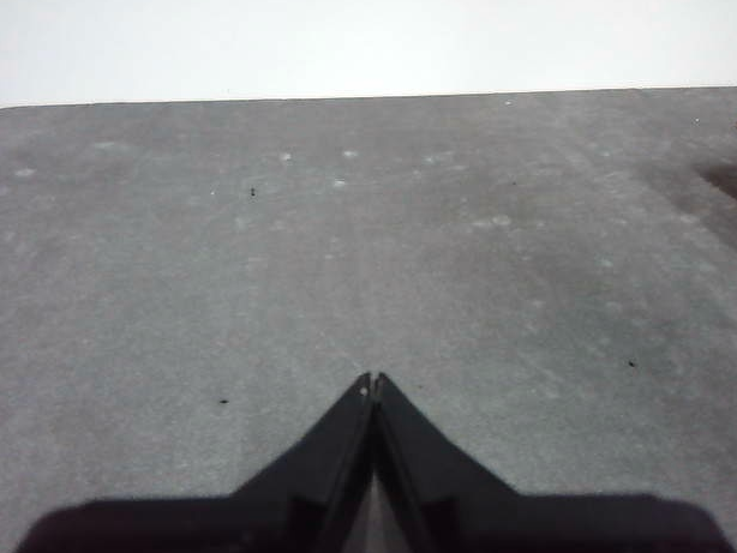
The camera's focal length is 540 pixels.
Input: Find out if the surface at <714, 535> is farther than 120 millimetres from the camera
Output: no
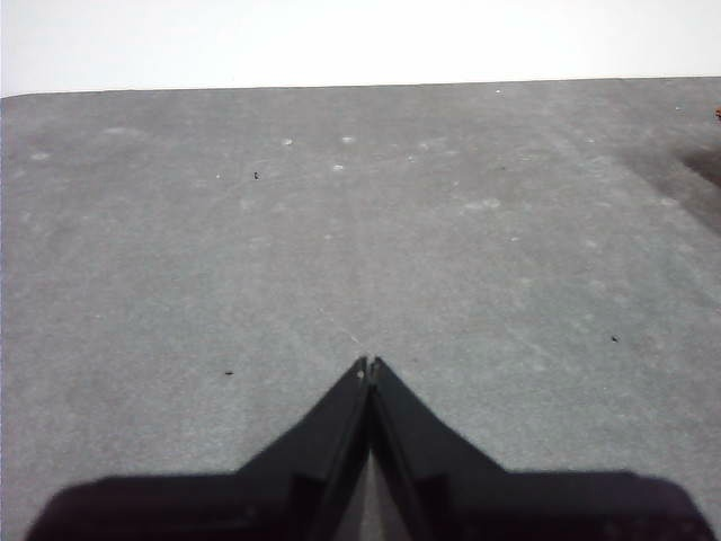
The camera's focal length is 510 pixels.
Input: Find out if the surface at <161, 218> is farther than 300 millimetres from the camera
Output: yes
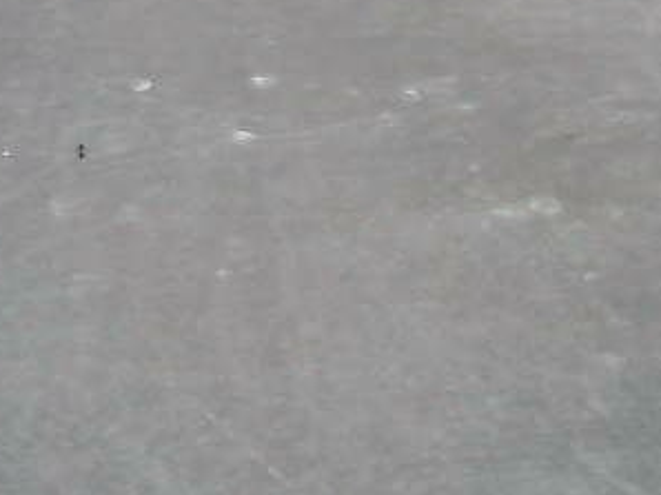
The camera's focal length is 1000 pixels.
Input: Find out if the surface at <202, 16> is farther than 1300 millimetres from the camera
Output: no
